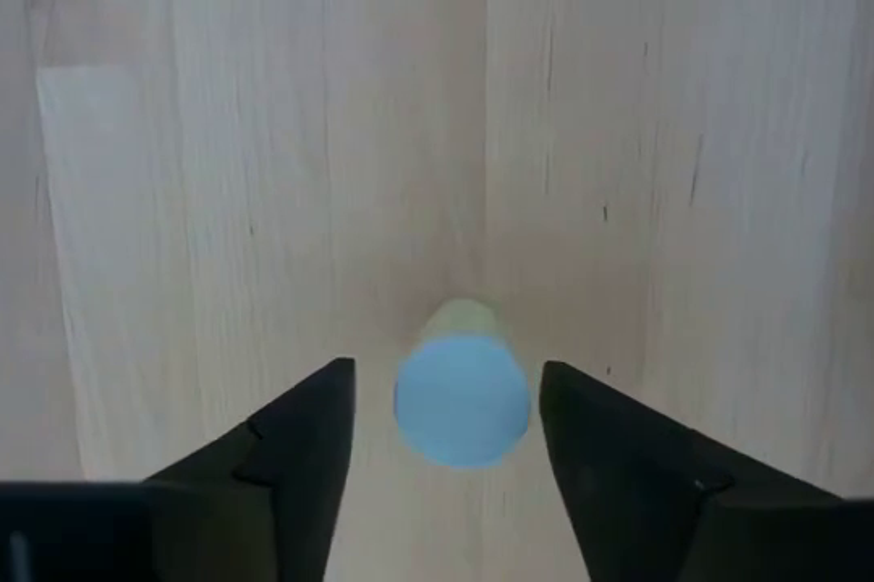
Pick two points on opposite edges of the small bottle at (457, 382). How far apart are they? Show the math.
Physical size ≈ 2.5 cm
Opposite edges: (395, 382), (526, 382)
Size in pixels = 526 - 395 = 131 px
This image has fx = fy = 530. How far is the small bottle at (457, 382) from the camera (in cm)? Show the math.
Distance from the camera = focal length · physical size / size in pixels = 530 · 2.5 / 131 = 10.1 cm
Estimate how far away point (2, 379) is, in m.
0.182
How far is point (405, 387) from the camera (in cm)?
10.0
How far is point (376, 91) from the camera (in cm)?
15.1
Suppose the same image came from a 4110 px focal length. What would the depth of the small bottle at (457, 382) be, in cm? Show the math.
Distance from the camera = focal length · physical size / size in pixels = 4110 · 2.5 / 131 = 78.4 cm
